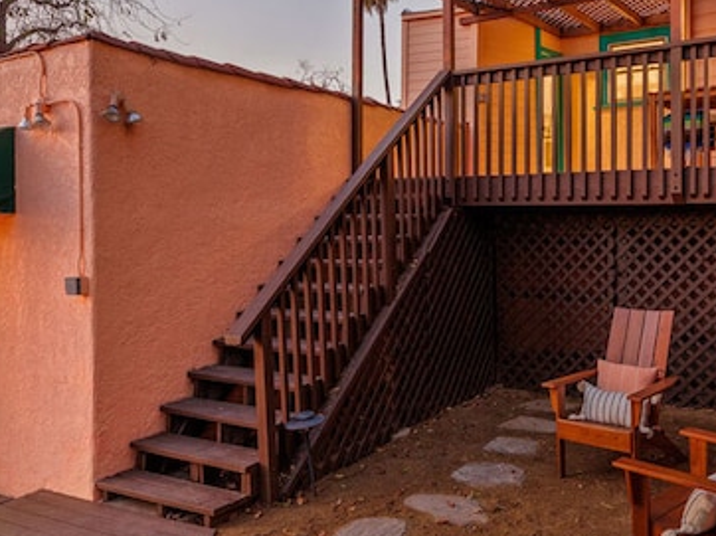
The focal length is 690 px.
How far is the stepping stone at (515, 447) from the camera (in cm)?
493.8
